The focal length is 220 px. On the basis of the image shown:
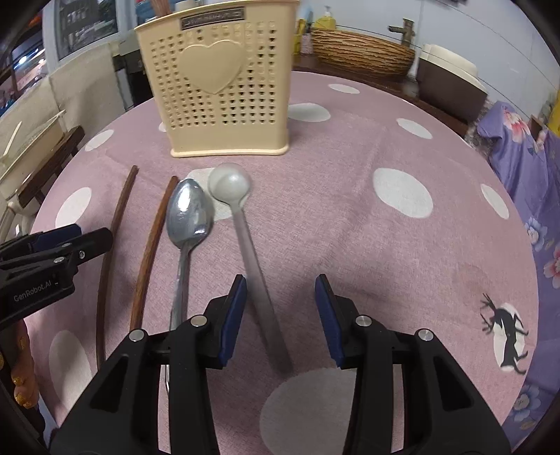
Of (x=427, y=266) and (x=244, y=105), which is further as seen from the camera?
(x=244, y=105)

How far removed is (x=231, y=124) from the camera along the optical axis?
0.611ft

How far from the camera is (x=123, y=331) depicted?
0.102 meters

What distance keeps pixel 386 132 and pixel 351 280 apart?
0.789 ft

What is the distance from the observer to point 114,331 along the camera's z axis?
101mm

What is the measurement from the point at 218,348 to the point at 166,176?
0.609 feet

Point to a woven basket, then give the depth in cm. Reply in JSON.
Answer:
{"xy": [361, 53], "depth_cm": 44.4}

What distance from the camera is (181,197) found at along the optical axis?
14.6 cm

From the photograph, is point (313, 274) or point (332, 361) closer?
point (332, 361)

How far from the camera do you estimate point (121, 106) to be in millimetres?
673

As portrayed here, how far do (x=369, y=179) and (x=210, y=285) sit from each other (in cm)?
16.8

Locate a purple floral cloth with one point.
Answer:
(532, 182)

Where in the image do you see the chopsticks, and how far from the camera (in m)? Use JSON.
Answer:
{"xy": [104, 286], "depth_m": 0.120}

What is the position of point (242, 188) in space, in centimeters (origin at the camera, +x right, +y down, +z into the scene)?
(-3.2, -3.2, 17.7)

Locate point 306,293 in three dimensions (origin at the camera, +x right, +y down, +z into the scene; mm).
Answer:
(16, 41, 127)

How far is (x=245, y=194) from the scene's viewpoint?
0.177 m

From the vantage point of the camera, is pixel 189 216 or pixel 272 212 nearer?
pixel 189 216

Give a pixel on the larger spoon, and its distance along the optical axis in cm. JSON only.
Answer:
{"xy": [189, 217], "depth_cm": 14.5}

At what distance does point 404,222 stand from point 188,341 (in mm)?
176

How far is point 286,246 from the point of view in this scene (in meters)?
0.147

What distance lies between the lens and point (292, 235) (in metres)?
0.154
